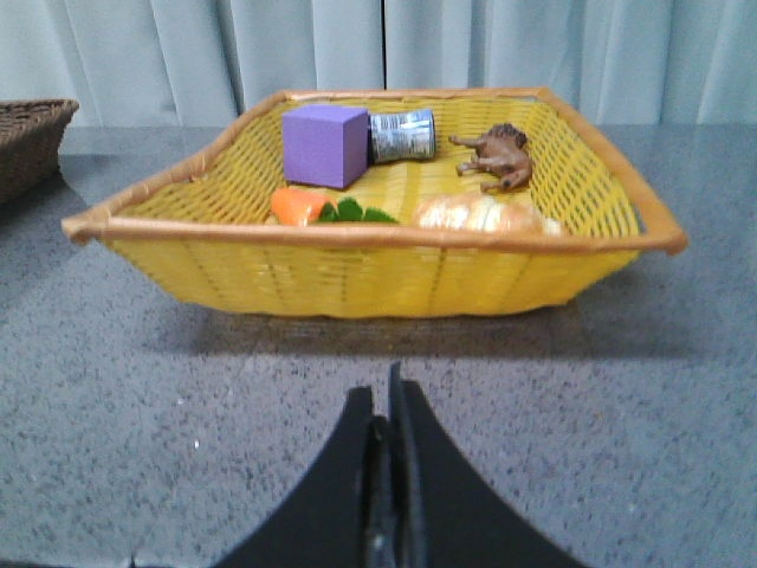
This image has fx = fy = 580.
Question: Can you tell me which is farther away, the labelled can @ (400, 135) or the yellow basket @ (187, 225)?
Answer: the labelled can

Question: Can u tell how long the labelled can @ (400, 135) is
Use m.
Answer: 0.063 m

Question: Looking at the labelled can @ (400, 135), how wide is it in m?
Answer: 0.044 m

